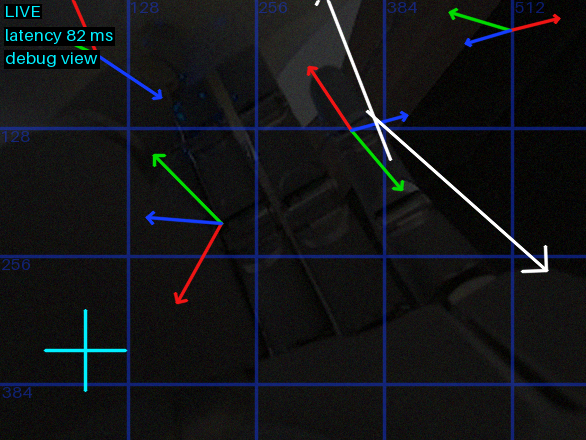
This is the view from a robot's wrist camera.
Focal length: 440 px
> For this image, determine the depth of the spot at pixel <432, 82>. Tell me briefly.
It's 593 millimetres away.
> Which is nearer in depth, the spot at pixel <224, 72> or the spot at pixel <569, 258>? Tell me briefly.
The spot at pixel <224, 72> is nearer.
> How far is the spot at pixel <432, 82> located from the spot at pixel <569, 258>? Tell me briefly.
That's roughly 284 millimetres.
